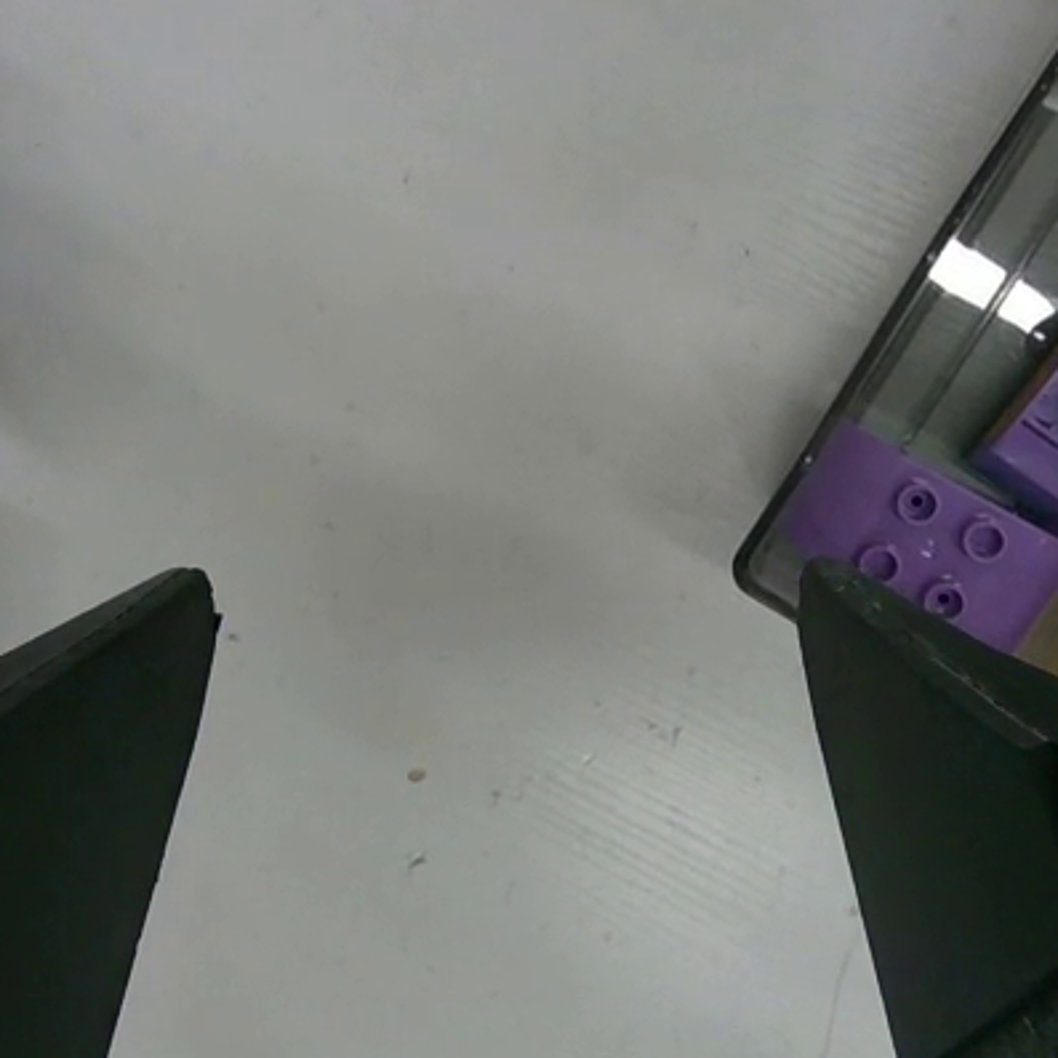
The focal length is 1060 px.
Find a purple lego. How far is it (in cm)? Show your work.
Location: (870, 507)
Edge pixels: (806, 477), (1041, 608)
Apparent size = √((1041 - 806)² + (608 - 477)²) = 269 px
Actual size ≈ 5.8 cm
Distance = focal length · actual size / apparent size = 1060 · 5.8 / 269 = 22.9 cm
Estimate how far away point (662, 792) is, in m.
0.295
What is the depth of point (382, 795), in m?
0.317
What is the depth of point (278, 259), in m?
0.306
